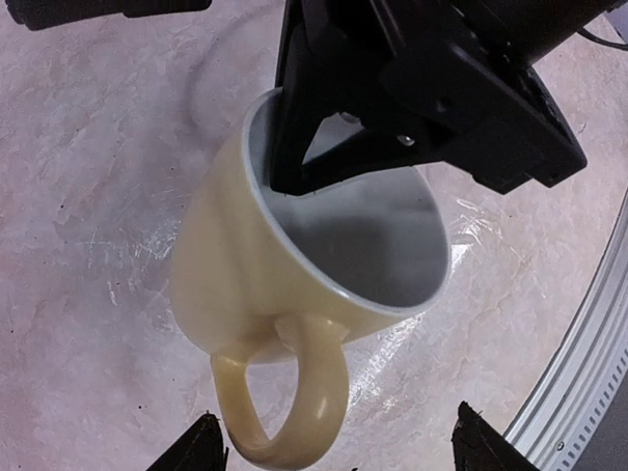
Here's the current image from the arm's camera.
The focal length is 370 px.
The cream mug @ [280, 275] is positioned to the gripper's left.
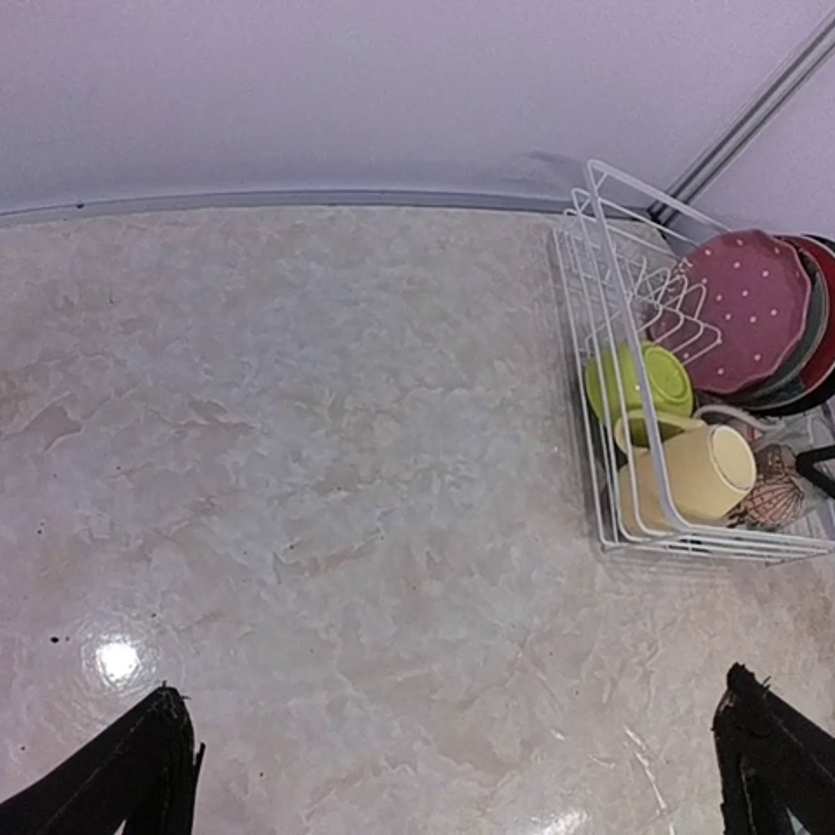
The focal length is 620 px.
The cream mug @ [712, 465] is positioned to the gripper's right.
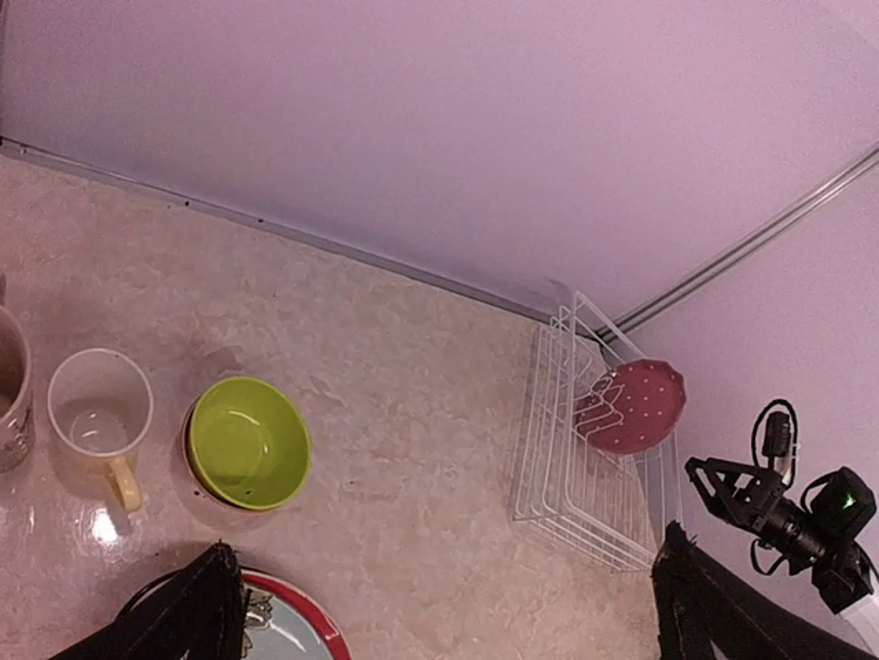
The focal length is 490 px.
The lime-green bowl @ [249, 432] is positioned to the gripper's left.
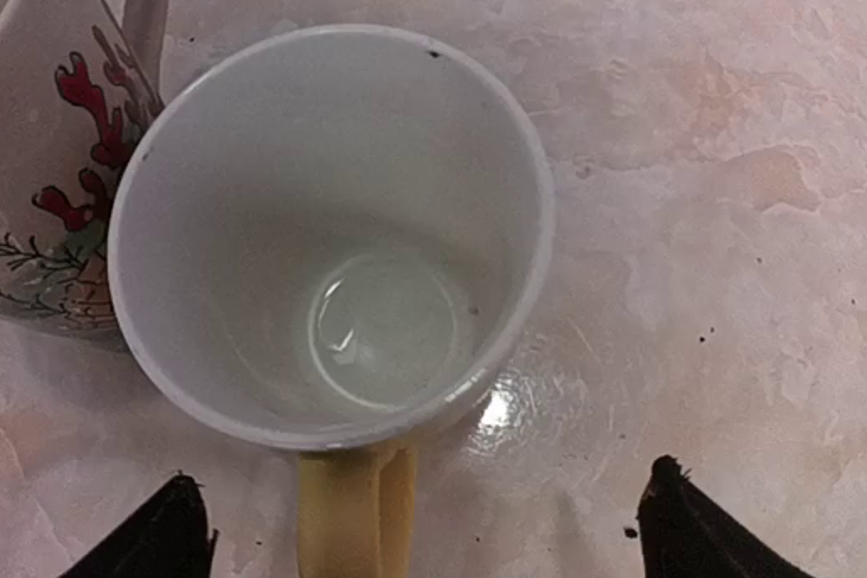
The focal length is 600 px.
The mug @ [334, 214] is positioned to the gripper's left.
